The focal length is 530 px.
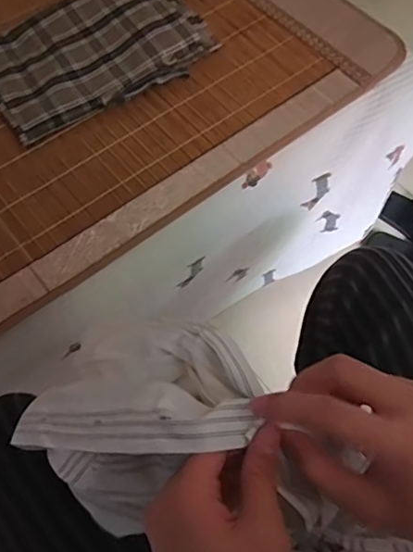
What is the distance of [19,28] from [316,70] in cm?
45.9

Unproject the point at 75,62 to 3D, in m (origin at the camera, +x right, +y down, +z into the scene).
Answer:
(-0.192, -0.313, 0.768)

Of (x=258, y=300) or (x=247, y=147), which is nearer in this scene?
(x=247, y=147)

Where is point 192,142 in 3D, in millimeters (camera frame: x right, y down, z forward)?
(-20, -188, 739)

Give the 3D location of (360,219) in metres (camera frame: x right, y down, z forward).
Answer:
(0.308, -0.112, 1.065)

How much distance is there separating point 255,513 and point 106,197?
1.591 ft

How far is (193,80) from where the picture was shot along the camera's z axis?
791 millimetres

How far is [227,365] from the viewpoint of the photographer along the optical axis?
343 mm

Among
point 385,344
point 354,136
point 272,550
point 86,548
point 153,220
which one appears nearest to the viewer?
point 272,550

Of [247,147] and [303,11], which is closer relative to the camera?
[247,147]

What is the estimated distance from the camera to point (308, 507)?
0.35 meters

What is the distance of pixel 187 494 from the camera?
0.965 ft

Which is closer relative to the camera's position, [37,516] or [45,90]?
[37,516]

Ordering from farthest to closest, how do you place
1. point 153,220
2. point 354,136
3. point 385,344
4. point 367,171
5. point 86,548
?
point 367,171, point 354,136, point 153,220, point 385,344, point 86,548

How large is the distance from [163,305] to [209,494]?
489mm

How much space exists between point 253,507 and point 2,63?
731 mm

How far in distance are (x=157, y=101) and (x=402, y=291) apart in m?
0.43

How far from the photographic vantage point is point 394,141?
2.980ft

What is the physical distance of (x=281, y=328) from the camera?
1085 millimetres

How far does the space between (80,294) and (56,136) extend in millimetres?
232

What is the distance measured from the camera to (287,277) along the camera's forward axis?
1079 mm

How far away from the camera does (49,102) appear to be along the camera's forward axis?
73.4cm

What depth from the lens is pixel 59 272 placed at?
639mm
